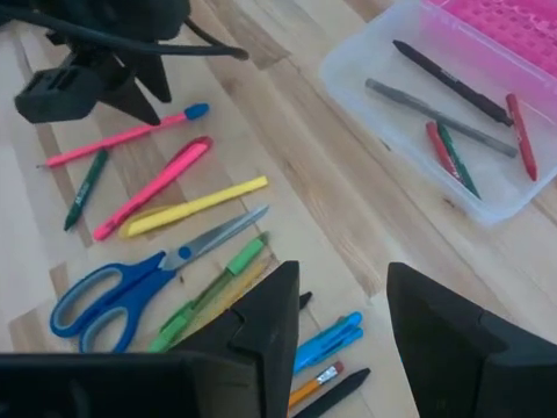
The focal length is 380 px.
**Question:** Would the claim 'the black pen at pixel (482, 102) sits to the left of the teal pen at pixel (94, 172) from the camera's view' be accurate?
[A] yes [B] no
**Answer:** [B] no

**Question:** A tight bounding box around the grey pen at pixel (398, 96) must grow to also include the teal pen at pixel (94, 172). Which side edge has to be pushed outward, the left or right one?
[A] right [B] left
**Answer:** [B] left

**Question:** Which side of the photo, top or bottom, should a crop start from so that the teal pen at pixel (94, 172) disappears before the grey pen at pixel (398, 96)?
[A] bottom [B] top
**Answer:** [A] bottom

